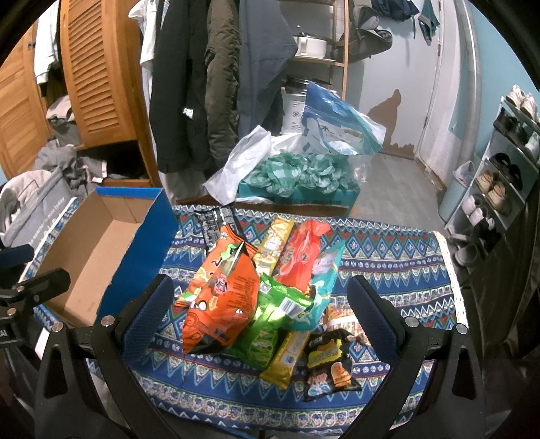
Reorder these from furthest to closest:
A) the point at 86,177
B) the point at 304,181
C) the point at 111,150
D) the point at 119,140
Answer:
the point at 111,150 > the point at 86,177 > the point at 119,140 > the point at 304,181

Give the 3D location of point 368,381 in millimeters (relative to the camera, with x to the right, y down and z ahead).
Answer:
(164, 249, 214)

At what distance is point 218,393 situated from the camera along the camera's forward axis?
20.9cm

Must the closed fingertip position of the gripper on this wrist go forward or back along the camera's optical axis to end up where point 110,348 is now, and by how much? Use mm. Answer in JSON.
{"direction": "back", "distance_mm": 83}

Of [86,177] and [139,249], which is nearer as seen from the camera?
[139,249]

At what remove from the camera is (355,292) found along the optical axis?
3.71 inches

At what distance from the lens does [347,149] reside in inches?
17.61

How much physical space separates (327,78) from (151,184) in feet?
3.17

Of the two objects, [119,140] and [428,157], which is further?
[428,157]

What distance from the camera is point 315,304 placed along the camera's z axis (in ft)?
0.85

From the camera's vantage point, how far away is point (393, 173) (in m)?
1.30

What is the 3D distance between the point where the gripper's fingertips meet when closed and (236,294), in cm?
12.6

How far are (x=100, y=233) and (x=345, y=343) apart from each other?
567mm

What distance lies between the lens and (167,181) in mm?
777

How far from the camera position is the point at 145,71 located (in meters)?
0.50

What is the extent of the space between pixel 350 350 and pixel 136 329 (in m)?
0.32

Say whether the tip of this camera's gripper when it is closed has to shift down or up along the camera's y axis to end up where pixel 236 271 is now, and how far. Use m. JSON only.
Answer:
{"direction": "down", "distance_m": 0.027}

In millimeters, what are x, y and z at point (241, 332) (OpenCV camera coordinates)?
(-26, 147, 241)

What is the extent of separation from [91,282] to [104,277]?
0.04 meters

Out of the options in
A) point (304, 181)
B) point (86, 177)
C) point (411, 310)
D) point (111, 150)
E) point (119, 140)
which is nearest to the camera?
point (411, 310)

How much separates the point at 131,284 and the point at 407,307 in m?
0.49

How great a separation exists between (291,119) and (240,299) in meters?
0.67

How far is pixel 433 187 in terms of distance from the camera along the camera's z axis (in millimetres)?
1198

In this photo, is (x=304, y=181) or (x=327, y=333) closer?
(x=327, y=333)

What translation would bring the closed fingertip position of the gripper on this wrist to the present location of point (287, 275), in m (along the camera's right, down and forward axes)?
(0.040, 0.055, 0.196)

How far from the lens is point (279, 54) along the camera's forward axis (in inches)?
16.74

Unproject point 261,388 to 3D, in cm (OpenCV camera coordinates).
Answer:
(0.0, 24.0, 22.1)
